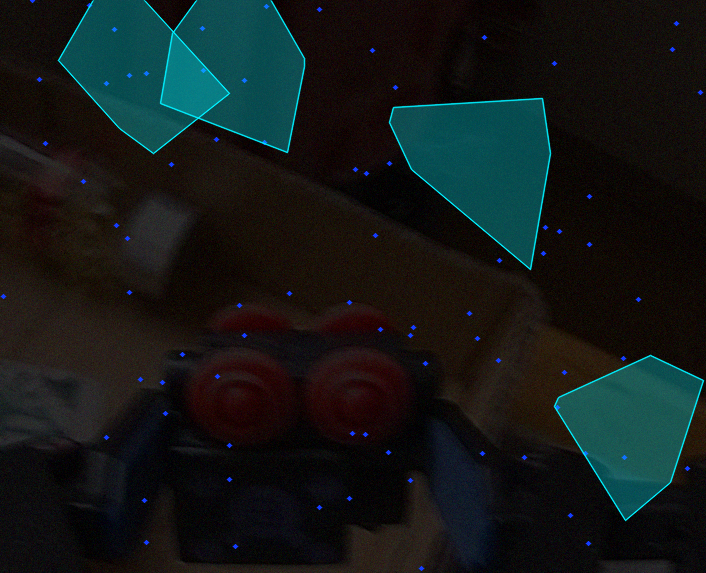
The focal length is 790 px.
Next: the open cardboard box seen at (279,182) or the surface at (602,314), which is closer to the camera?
the open cardboard box seen at (279,182)
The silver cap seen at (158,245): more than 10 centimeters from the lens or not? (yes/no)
yes
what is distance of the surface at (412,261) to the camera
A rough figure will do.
around 29 centimeters
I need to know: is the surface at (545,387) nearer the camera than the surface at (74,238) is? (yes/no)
no
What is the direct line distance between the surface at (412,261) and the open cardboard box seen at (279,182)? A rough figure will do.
around 6 centimeters
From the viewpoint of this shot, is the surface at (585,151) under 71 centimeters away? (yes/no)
no
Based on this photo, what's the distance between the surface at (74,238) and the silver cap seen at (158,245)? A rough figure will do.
around 3 centimeters
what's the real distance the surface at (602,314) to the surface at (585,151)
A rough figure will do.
around 31 centimeters
